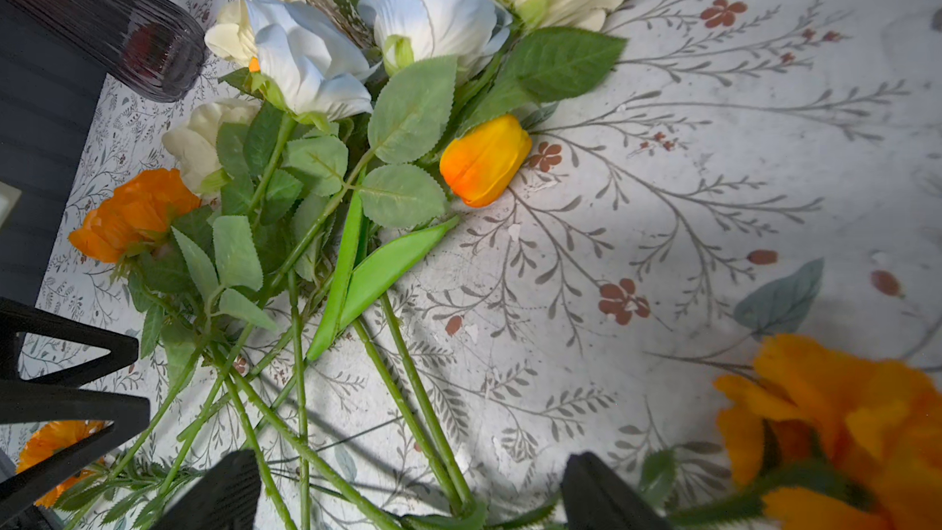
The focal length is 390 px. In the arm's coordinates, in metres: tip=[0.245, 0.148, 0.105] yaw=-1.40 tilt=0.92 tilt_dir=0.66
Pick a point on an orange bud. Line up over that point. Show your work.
Orange bud: pixel (482, 159)
Going straight down, the gripper lands at: (530, 433)
Gap right in the picture ≈ -0.004 m
Gap up in the picture ≈ 0.114 m
Picture right, in the arm's axes = (cos(yaw), sin(yaw)) = (cos(-1.40), sin(-1.40)) = (0.170, -0.985)
Picture up, in the arm's axes = (-sin(yaw), cos(yaw)) = (0.985, 0.170)
Move = gap right × picture right + gap up × picture up = -0.004 × (0.170, -0.985) + 0.114 × (0.985, 0.170) = (0.112, 0.023) m
Goal = tip + move = (0.245, 0.148) + (0.112, 0.023) = (0.357, 0.171) m
Length of the move = √(0.112² + 0.023²) = 0.114 m
Lined up already (within 0.02 m)? 0.114 ≥ 0.02, so no
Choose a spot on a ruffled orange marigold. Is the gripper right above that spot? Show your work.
Ruffled orange marigold: pixel (134, 217)
Going straight down, the gripper lands at: (530, 433)
Gap right in the picture ≈ -0.312 m
Gap up in the picture ≈ 0.144 m
Picture right, in the arm's axes = (cos(yaw), sin(yaw)) = (cos(-1.40), sin(-1.40)) = (0.170, -0.985)
Picture up, in the arm's axes = (-sin(yaw), cos(yaw)) = (0.985, 0.170)
Move = gap right × picture right + gap up × picture up = -0.312 × (0.170, -0.985) + 0.144 × (0.985, 0.170) = (0.089, 0.332) m
Goal = tip + move = (0.245, 0.148) + (0.089, 0.332) = (0.334, 0.480) m
Length of the move = √(0.089² + 0.332²) = 0.344 m
Lined up (within 0.02 m)? 0.344 ≥ 0.02, so no
